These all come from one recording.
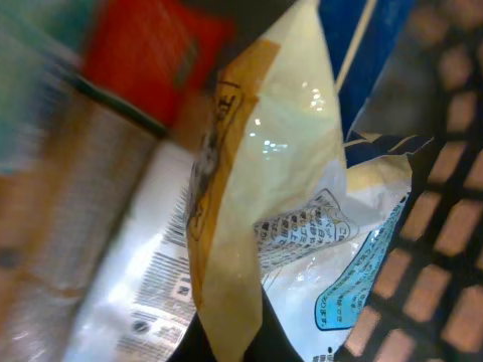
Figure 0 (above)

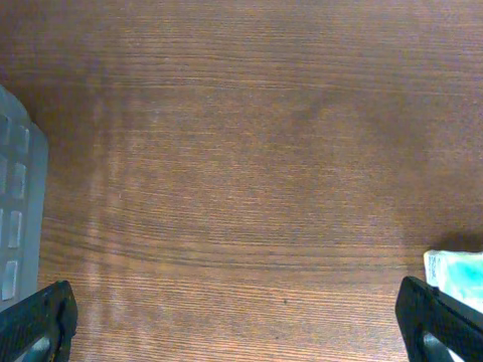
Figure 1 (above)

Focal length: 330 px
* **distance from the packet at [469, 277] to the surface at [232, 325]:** 18.2 cm
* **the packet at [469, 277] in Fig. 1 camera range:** 23.7 cm
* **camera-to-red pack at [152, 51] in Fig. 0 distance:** 13.2 cm
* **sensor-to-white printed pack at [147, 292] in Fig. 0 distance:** 13.8 cm
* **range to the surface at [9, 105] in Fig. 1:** 25.1 cm
